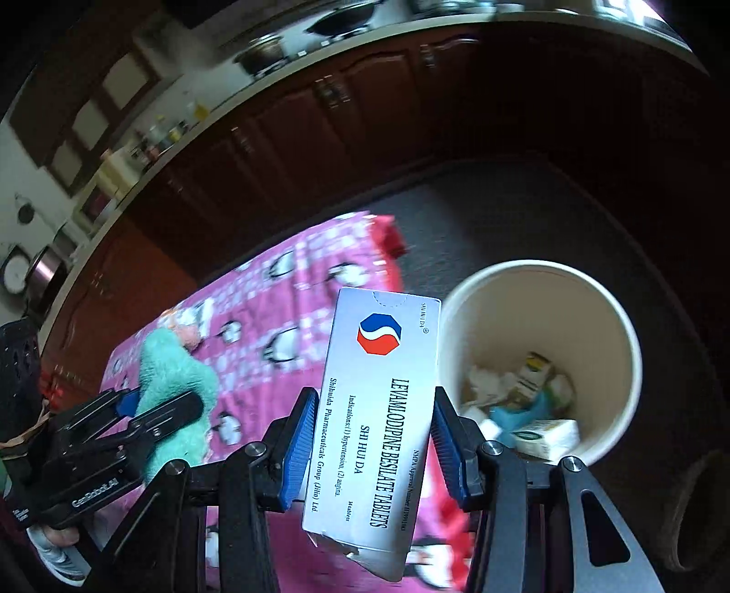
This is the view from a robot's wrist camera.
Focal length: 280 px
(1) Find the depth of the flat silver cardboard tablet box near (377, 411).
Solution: 4.3 in.
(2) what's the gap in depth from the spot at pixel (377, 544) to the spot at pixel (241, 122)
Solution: 30.0 in.
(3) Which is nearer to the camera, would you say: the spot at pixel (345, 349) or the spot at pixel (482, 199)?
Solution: The spot at pixel (345, 349).
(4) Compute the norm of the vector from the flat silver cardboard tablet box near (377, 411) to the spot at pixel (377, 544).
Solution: 2.2 in.
